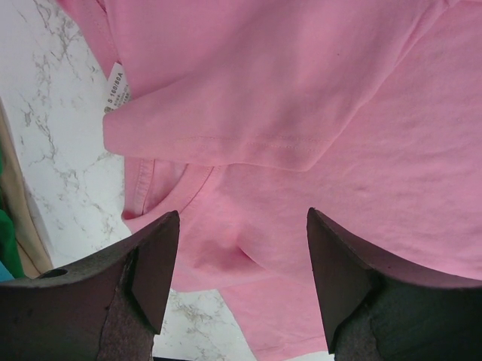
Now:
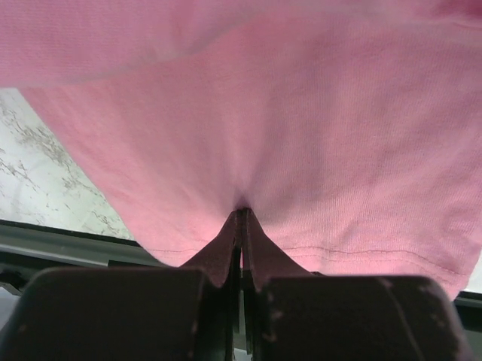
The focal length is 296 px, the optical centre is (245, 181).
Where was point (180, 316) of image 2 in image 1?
on the gripper
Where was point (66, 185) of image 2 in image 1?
[188, 331]
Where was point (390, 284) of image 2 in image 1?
on the gripper
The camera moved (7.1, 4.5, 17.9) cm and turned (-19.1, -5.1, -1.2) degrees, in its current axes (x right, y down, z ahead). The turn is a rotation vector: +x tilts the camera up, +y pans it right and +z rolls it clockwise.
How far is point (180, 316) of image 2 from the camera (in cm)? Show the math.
Same point in image 1: it moves with the camera, so can't triangulate
Depth by eye ≈ 3.1 cm
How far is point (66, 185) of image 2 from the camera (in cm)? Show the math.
Same point in image 1: (188, 331)
Lens distortion: small
Corrected for the turn = (188, 331) rotated by (19.1, 5.1, 1.2) degrees = (218, 220)
Disparity in x = 218 - 66 = 152 px
Pixels from centre = 218 - 245 = -27 px
Depth = (focal length · move right - pixels from centre · move ahead) / disparity = (296 · 7.1 - (-27) · 17.9) / 152 = (2101.6 - (-483.3)) / 152 = 2584.9 / 152 = 17.0 cm
